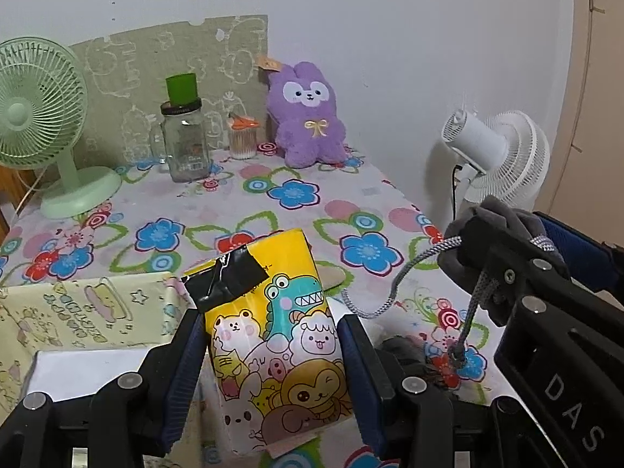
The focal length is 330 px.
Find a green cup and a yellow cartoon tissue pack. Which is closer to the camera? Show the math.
Green cup: at (182, 90), depth ~ 49.2 cm
Yellow cartoon tissue pack: at (271, 337), depth ~ 10.6 cm
Depths: 10.6 < 49.2
Closer: yellow cartoon tissue pack
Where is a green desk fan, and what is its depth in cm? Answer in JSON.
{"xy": [33, 126], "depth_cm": 37.3}
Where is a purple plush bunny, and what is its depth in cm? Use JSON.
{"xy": [308, 120], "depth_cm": 57.6}
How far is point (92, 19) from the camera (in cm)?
47.9
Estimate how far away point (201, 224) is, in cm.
46.8
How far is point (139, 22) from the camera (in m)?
0.51
